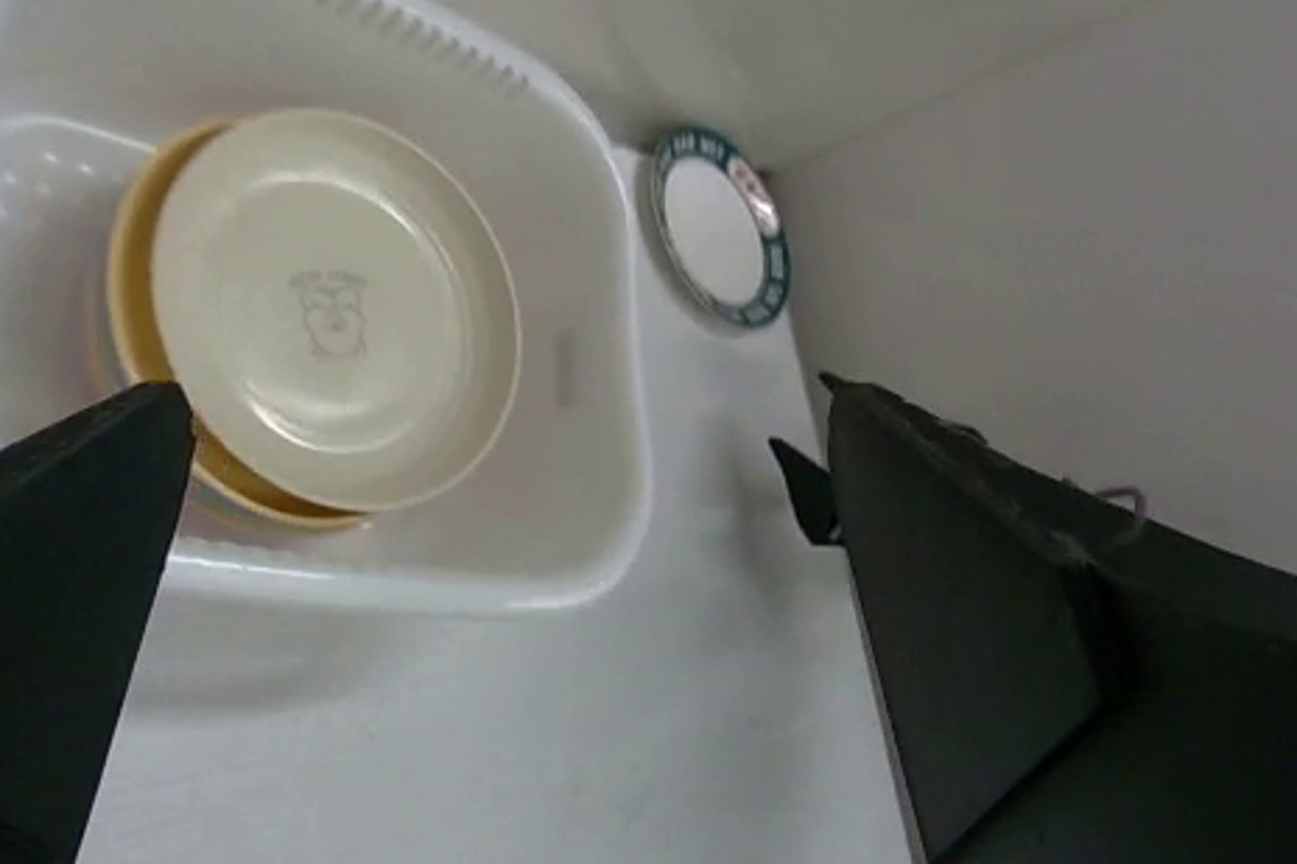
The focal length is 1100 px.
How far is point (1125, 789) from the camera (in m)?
0.075
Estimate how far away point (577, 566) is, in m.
0.497
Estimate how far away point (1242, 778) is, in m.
0.063
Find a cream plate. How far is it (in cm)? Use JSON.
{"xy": [339, 320], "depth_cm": 53.6}
